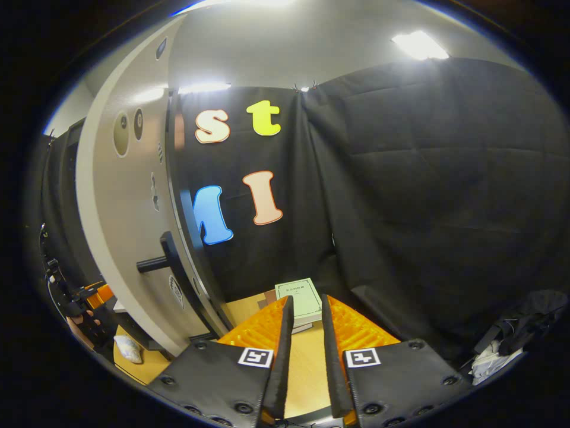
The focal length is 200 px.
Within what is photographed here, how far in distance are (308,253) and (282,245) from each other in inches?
6.37

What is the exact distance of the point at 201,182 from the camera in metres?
0.839

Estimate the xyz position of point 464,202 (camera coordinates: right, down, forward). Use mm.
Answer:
(665, -57, 472)

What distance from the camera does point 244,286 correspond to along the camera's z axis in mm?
945

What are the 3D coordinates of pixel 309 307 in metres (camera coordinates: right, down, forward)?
(0.077, 0.377, 0.596)

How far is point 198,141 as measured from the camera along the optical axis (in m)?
0.811

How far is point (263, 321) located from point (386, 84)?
1064mm

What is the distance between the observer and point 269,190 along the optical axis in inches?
39.24

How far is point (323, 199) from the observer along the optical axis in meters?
1.030

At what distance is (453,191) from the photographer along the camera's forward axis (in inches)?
19.95

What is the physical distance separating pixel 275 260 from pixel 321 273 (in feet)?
1.008

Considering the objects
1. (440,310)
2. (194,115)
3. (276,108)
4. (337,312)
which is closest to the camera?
(337,312)

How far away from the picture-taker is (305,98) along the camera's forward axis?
1034 millimetres

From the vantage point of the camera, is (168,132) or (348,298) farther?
(348,298)

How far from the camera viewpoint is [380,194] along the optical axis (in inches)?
31.03

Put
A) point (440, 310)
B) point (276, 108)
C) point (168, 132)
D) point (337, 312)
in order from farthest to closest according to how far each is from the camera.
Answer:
point (276, 108) → point (440, 310) → point (168, 132) → point (337, 312)

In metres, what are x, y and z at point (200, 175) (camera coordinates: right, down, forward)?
(-0.410, -0.210, 0.833)

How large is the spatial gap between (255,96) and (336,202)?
2.891 feet

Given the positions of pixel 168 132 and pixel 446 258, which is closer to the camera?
pixel 168 132

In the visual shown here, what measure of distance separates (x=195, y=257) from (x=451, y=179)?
882 mm

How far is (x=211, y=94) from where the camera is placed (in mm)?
817

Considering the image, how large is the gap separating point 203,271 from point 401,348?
17.64 inches

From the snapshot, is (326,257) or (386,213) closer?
(386,213)
